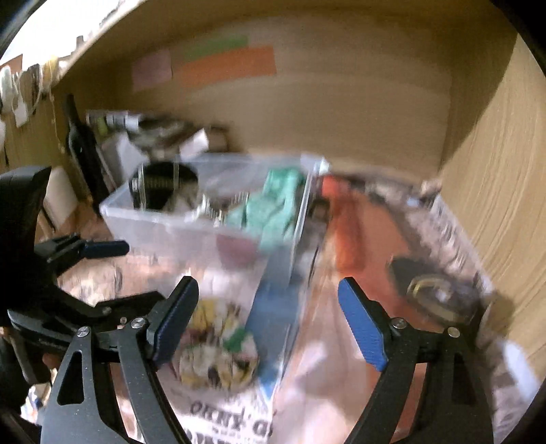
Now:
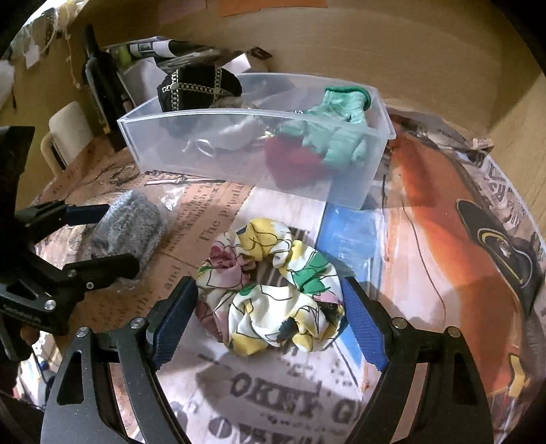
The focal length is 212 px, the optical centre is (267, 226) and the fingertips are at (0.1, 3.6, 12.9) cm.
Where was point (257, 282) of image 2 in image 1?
[206, 343]
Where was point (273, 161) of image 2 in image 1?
[221, 246]
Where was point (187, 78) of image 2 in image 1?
[151, 173]
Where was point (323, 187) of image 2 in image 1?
[260, 266]
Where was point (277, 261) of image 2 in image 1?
[216, 331]
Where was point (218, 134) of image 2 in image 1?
[180, 221]
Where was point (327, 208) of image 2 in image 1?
[260, 286]
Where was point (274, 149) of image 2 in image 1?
[221, 237]
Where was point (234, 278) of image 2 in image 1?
[187, 339]
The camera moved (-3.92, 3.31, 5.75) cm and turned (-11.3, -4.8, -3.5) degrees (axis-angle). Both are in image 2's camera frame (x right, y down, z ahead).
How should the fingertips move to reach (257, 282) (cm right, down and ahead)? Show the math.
Match in image 1: (206, 343)
Lens distortion: too large to triangulate
Estimated depth ≈ 12.5 cm
Right of the camera = (x − centre x) × depth ÷ focal length = (257 − 267) × 12.5 ÷ 212 = -0.6 cm
Down from the camera = (y − centre y) × depth ÷ focal length = (282 − 226) × 12.5 ÷ 212 = 3.3 cm
Offset = (right, down, depth) − fingertips = (-0.6, 3.3, 12.5) − (0.1, 3.6, 12.9) = (-0.7, -0.3, -0.4) cm
Between the fingers? yes
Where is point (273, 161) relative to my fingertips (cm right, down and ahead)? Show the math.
Match in image 1: (221, 246)
Lens distortion: too large to triangulate
Estimated depth ≈ 15.6 cm
Right of the camera ≈ 0.5 cm
Down from the camera ≈ -5.0 cm
Offset = (right, down, depth) − fingertips = (0.5, -5.0, 15.6) − (0.1, 3.6, 12.9) = (0.4, -8.6, 2.7) cm
Between the fingers? no
